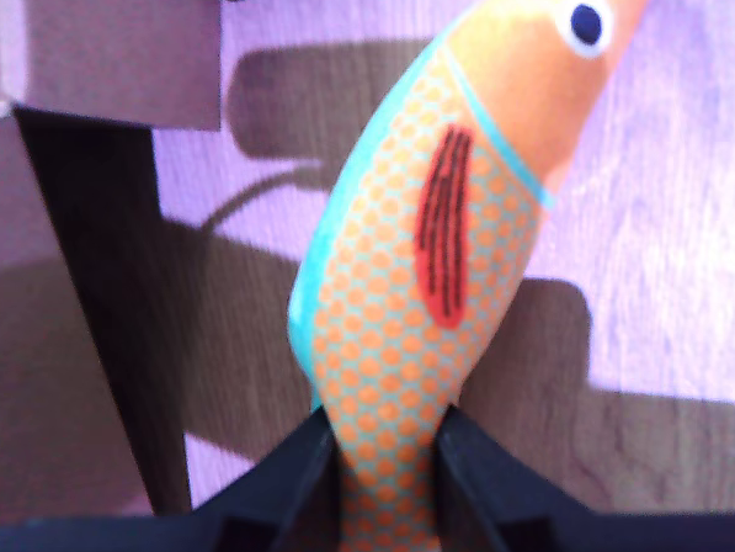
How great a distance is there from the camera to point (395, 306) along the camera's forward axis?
0.106 meters

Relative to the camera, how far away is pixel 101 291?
19.8cm

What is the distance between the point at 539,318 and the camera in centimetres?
15.0

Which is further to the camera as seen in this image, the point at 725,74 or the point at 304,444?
the point at 725,74

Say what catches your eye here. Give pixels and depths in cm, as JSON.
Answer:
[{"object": "fish toy", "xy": [438, 293], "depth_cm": 10.8}]

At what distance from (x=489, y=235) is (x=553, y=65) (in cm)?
3.5

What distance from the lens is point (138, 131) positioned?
0.181 metres

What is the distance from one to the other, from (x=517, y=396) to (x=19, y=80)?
138 mm

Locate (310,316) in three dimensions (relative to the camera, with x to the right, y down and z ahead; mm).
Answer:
(-11, 8, 112)

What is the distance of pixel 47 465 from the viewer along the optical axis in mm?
127

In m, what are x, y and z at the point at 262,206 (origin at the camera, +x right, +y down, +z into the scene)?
(-0.032, -0.021, 0.172)

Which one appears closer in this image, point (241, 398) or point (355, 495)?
point (355, 495)

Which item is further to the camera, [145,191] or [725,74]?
[145,191]

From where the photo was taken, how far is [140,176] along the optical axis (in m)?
0.185

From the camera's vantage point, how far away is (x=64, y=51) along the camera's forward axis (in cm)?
11.4

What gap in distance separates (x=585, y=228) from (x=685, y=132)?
3.1 cm

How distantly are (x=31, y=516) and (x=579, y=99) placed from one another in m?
0.147

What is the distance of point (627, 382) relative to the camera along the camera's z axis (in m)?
0.145
